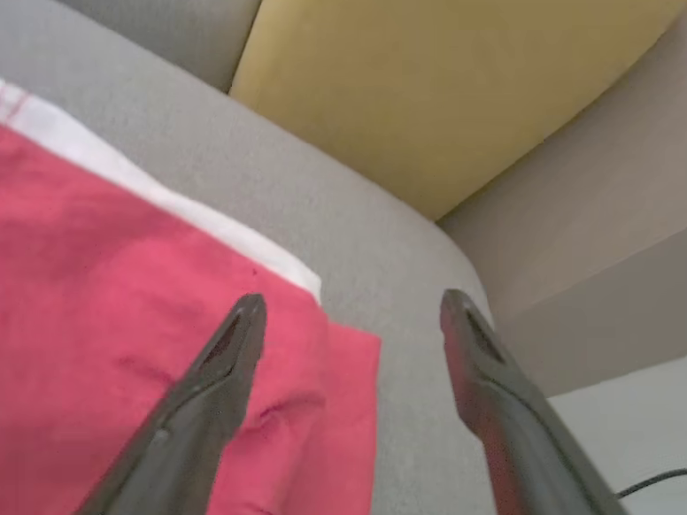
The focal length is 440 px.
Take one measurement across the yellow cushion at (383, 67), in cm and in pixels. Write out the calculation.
Real span ~ 37.1 cm
Edge pixels: (238, 67), (628, 67)
Span in pixels = 628 - 238 = 390 px
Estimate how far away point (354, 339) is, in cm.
23.7
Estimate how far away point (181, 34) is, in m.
0.439
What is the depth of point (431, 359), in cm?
31.3
